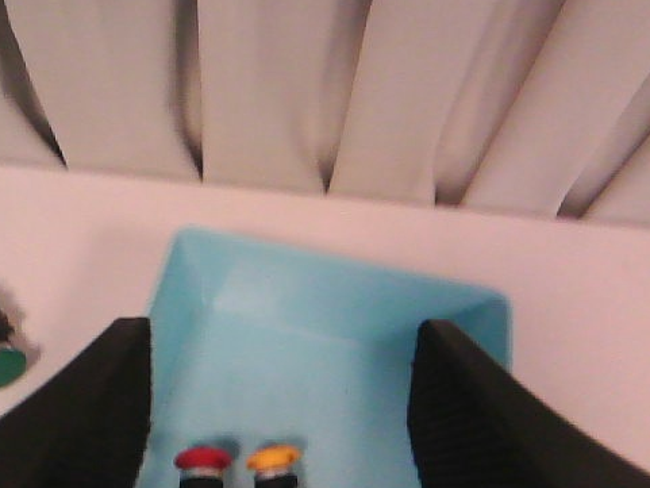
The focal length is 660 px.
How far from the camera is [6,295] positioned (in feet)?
1.749

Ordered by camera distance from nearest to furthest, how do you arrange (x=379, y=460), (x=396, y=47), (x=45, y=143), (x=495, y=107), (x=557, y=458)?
(x=557, y=458)
(x=396, y=47)
(x=379, y=460)
(x=495, y=107)
(x=45, y=143)

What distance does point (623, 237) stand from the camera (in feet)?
2.038

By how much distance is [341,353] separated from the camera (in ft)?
1.737

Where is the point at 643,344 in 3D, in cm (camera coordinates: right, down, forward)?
(25.6, 8.0, 56.5)

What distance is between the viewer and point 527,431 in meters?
0.081

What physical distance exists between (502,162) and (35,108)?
1.278ft

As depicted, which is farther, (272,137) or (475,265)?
(475,265)

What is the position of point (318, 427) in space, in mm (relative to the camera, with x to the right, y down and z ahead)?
(-5, 134, 497)

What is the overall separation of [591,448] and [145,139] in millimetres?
517

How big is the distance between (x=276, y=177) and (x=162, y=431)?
0.775 feet

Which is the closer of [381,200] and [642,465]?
[642,465]

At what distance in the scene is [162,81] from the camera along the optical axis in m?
0.485

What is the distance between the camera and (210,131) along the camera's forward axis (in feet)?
1.755

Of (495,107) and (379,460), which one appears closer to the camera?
(379,460)

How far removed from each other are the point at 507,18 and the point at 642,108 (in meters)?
0.147

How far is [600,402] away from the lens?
534mm

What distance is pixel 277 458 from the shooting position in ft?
1.471

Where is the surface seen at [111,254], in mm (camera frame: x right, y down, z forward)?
(-183, 9, 562)

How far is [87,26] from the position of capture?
43.0 cm

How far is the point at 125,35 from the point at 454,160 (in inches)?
11.53

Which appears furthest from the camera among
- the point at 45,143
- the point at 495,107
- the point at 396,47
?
the point at 45,143

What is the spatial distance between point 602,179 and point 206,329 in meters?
0.360
